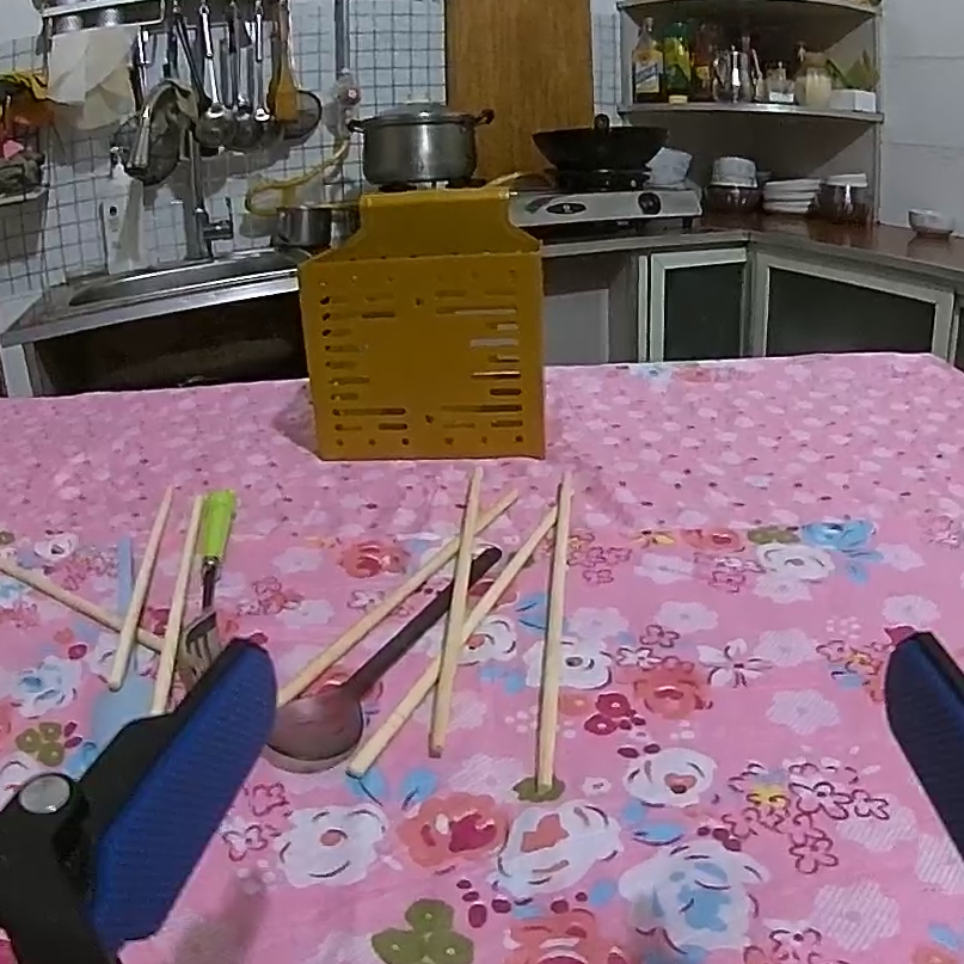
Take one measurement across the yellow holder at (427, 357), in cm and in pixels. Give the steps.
Actual span ~ 15.0 cm
Opposite edges: (304, 324), (543, 321)
Span in the image = sqrt((543 - 304)**2 + (324 - 321)**2) = 239 px
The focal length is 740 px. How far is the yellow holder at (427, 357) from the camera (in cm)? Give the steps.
Distance = focal length * actual span / span in the image = 740 * 15.0 / 239 = 46.4 cm
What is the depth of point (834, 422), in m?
0.51
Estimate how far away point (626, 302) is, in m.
1.53
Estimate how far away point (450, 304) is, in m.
0.43
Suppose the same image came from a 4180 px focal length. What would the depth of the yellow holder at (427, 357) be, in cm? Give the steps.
Distance = focal length * actual span / span in the image = 4180 * 15.0 / 239 = 262.3 cm
